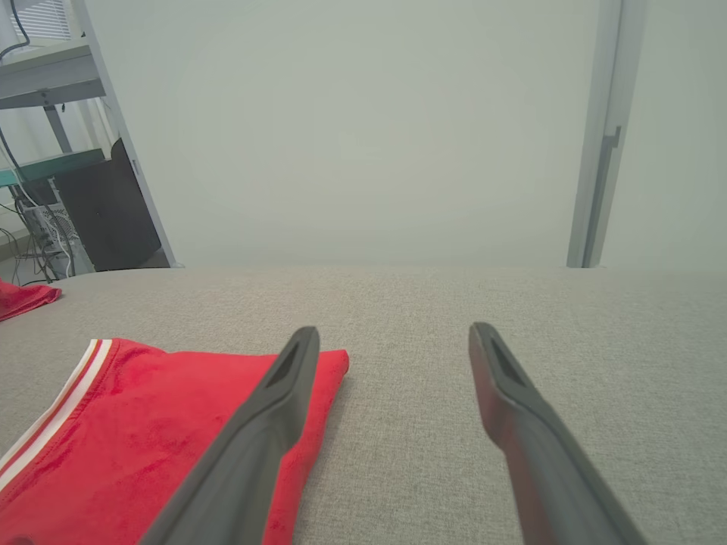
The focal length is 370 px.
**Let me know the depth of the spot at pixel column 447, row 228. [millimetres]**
804

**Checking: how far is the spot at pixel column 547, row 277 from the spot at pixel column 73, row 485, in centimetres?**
46.7

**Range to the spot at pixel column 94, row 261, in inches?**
62.3

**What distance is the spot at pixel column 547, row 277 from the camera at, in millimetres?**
433

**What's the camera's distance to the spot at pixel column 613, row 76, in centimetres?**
61.7

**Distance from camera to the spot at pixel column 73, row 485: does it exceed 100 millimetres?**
Yes

